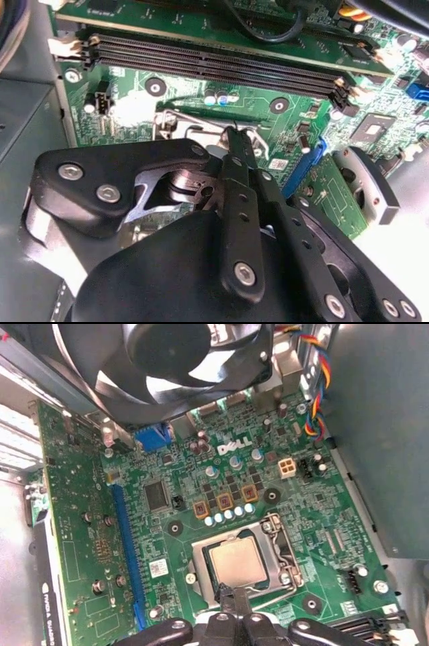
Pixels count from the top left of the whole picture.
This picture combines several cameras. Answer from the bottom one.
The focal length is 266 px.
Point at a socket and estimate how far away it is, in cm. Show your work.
Pixel: (243, 567)
Edges: (198, 578), (290, 548)
Apparent size = sqrt((290 - 198)**2 + (578 - 548)**2) = 97 px
True size ~ 6.8 cm
Depth = focal length * true size / apparent size = 266 * 6.8 / 97 = 18.6 cm
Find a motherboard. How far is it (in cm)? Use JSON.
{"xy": [200, 525], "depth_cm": 20.0}
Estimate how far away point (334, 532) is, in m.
0.181
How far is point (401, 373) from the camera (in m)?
0.109
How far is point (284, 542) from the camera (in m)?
0.184
